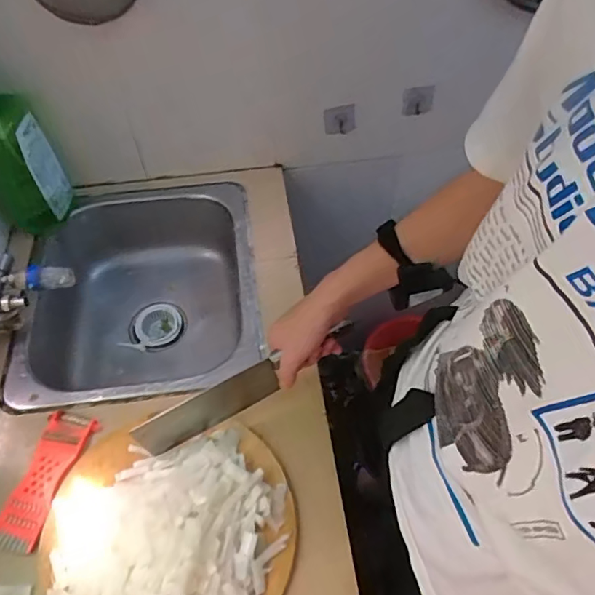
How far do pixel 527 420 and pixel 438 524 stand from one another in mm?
200

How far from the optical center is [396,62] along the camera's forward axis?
83.9cm

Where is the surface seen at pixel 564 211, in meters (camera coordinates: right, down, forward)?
(0.133, -0.043, 0.257)

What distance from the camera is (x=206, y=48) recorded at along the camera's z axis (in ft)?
2.889

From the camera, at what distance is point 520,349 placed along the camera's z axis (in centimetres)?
29.0

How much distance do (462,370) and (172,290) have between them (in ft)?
2.453

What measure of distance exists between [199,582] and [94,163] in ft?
2.650

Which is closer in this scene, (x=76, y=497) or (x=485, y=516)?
(x=485, y=516)

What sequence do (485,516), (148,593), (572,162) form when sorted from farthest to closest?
(148,593), (485,516), (572,162)

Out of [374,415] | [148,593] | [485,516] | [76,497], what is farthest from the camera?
[374,415]

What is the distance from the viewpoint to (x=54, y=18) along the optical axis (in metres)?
0.695

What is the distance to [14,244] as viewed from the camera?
85.0 centimetres

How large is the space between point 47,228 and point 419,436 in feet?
2.380

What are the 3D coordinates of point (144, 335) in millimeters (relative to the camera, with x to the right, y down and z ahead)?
(-281, 69, 924)

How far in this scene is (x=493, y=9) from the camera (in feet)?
2.569

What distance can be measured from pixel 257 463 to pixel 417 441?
235 mm

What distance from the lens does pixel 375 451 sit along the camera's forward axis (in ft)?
4.434

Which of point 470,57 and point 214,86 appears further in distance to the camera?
point 214,86

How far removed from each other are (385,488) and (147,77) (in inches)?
42.78

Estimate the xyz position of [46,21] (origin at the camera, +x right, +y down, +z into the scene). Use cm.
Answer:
(-35.7, -39.4, 69.8)

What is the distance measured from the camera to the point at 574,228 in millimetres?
238

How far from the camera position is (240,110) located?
1.059 meters

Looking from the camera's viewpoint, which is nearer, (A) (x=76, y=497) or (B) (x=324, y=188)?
(A) (x=76, y=497)
